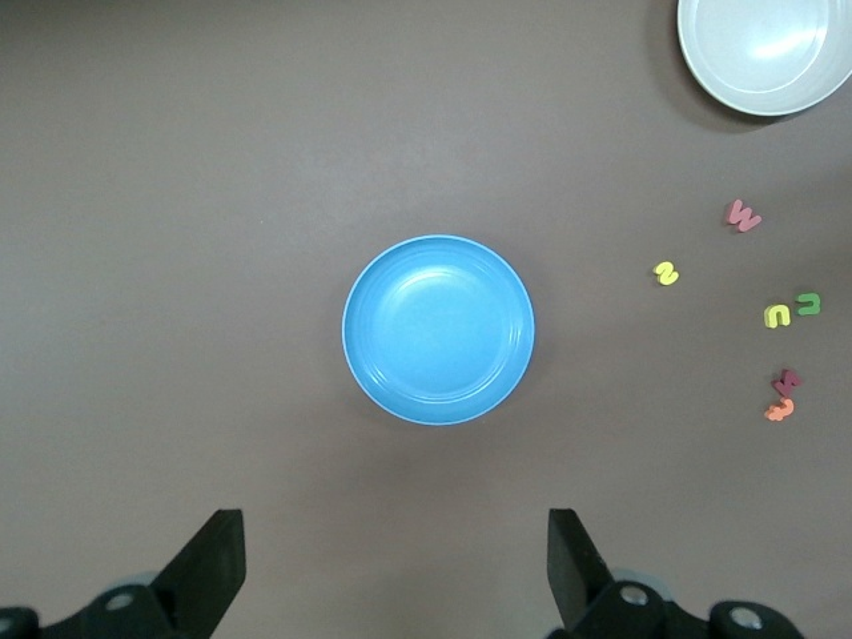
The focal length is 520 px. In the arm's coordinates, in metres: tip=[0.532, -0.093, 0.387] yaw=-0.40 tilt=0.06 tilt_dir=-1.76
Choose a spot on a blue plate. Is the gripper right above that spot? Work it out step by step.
Blue plate: at (439, 325)
Spot straight below the gripper: (415, 329)
Error right in the picture ~ 0.026 m
Error up in the picture ~ 0.003 m
Picture right, in the arm's axes = (cos(yaw), sin(yaw)) = (cos(-0.40), sin(-0.40)) = (0.921, -0.389)
Picture up, in the arm's axes = (-sin(yaw), cos(yaw)) = (0.389, 0.921)
Move = error right * picture right + error up * picture up = 0.026 * (0.921, -0.389) + 0.003 * (0.389, 0.921) = (0.025, -0.007) m
Goal = tip + move = (0.532, -0.093) + (0.025, -0.007) = (0.557, -0.100) m
Length of the move = sqrt(0.025**2 + (-0.007)**2) = 0.026 m
Lined up (within 0.02 m)? 0.026 >= 0.02, so no
